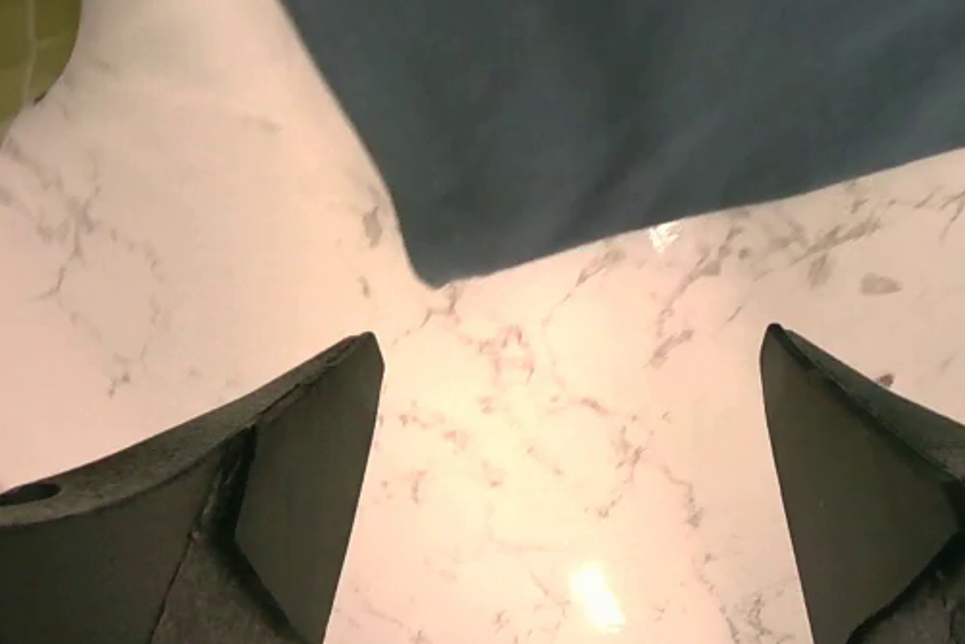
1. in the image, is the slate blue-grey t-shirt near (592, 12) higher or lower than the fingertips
In the image, the slate blue-grey t-shirt near (592, 12) appears higher than the fingertips.
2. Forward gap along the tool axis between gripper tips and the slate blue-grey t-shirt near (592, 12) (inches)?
Estimated 3 inches.
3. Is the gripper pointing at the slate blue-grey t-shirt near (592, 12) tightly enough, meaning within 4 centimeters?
Yes
